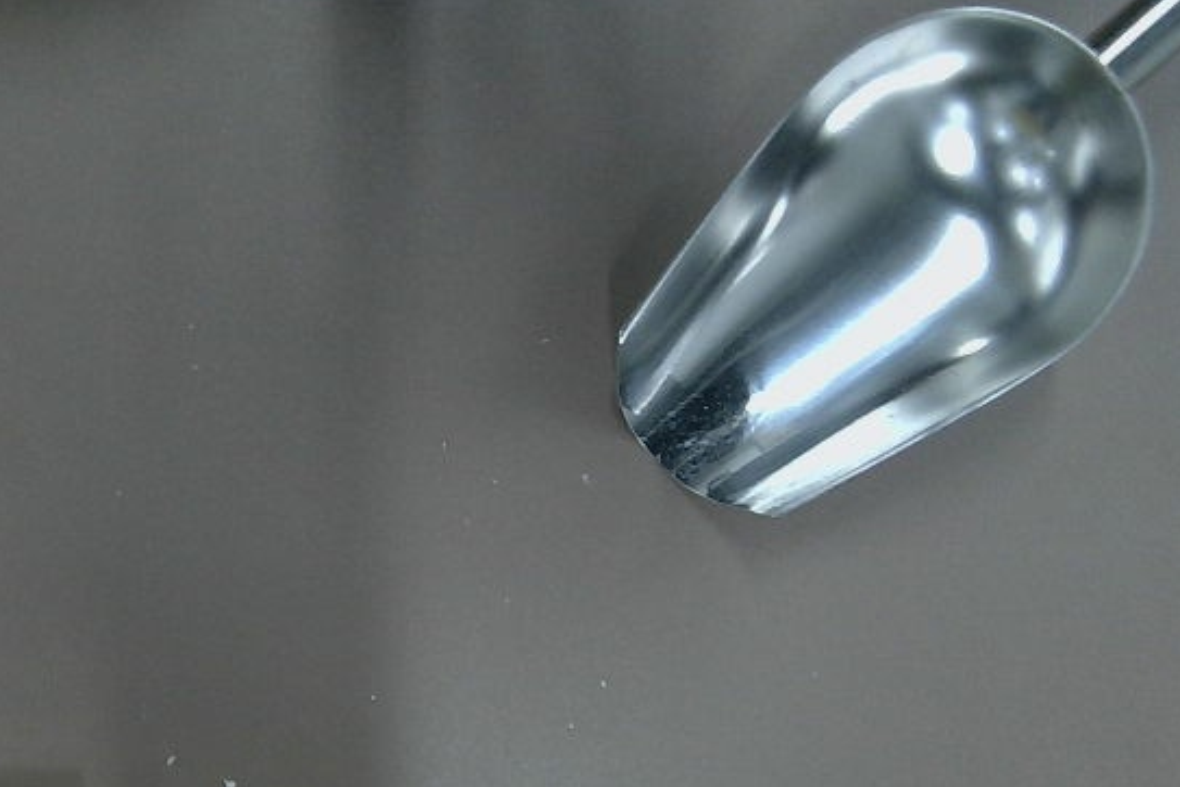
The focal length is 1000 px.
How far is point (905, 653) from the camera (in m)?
0.302
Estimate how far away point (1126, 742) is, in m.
0.304
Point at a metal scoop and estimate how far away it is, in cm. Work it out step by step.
Location: (933, 227)
Edges: (797, 105), (1064, 352)
Size in the image = sqrt((1064 - 797)**2 + (352 - 105)**2) = 364 px
Real size ~ 9.8 cm
Depth = focal length * real size / size in the image = 1000 * 9.8 / 364 = 26.9 cm
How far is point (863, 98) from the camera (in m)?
0.268
